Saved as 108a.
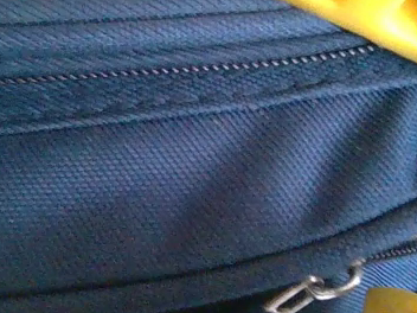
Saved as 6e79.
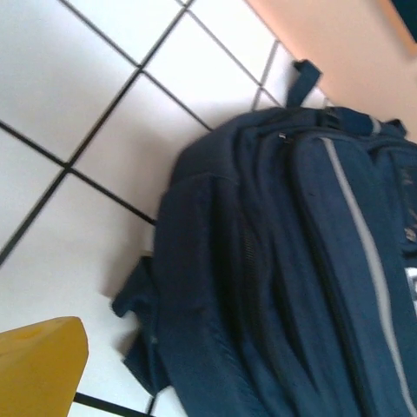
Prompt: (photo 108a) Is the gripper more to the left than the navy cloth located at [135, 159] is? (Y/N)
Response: N

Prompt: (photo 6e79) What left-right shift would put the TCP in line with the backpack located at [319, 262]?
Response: I'd say 45 millimetres right.

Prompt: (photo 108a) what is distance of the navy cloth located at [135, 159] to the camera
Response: Around 77 millimetres.

